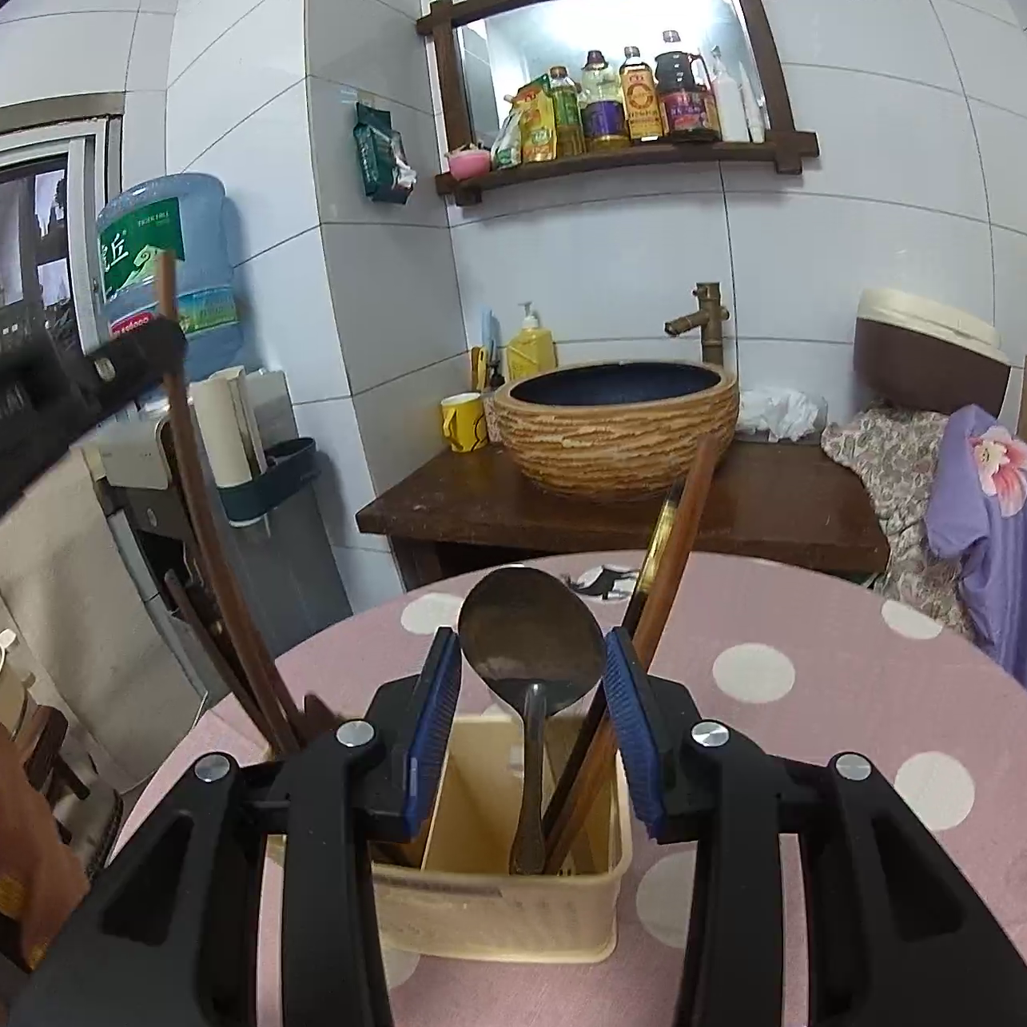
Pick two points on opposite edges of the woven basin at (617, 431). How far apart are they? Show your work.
Physical size ≈ 33.1 cm
Edges: (501, 437), (735, 424)
Apparent size = sqrt((735 - 501)^2 + (437 - 424)^2) = 234 px
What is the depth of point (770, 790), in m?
0.061
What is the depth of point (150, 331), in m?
0.094
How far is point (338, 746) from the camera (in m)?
0.073
